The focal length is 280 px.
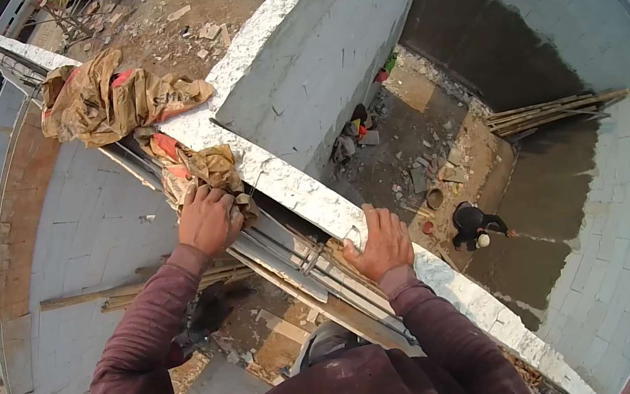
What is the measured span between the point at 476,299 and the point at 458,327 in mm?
213

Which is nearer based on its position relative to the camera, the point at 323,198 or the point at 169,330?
the point at 169,330

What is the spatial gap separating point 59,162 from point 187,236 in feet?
3.579

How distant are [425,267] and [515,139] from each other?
5791mm

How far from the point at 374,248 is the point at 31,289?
179.6 centimetres

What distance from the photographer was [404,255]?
467mm

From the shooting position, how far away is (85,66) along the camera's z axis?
51.6cm

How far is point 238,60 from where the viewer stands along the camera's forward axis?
52.4 cm

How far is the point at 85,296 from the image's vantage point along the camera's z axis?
143.2 centimetres

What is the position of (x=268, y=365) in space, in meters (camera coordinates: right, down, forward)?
(-0.798, 3.162, 4.479)

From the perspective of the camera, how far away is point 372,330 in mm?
548

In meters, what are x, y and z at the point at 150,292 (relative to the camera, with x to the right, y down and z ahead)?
(-0.232, 0.135, 0.327)

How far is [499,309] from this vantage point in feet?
1.570

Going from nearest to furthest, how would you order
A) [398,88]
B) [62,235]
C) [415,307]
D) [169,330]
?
[169,330], [415,307], [62,235], [398,88]

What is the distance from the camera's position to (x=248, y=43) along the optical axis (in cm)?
52.1

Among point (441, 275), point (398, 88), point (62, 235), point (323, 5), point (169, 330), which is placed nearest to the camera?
point (169, 330)

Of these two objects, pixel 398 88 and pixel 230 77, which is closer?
pixel 230 77

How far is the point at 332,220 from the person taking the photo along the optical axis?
20.06 inches

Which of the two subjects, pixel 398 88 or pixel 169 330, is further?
pixel 398 88

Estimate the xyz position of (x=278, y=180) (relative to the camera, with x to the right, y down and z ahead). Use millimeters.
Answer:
(-68, -30, 516)

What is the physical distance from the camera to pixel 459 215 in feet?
13.698

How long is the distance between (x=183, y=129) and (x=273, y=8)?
34.7 centimetres

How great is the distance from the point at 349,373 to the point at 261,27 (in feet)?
2.130
